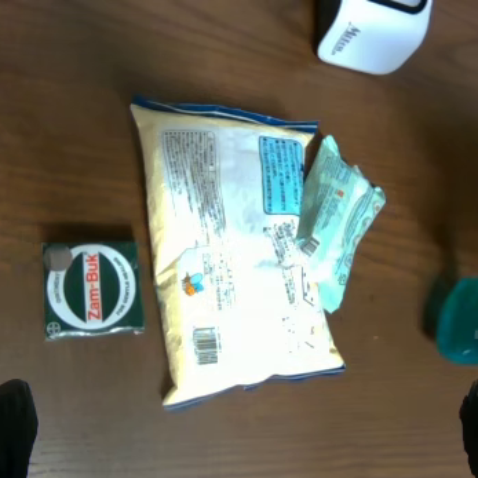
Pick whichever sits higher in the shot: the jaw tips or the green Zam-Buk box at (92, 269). the green Zam-Buk box at (92, 269)
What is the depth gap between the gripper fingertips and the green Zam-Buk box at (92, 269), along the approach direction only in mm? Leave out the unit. 187
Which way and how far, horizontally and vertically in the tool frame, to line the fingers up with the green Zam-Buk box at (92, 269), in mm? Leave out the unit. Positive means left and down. [100, 69]
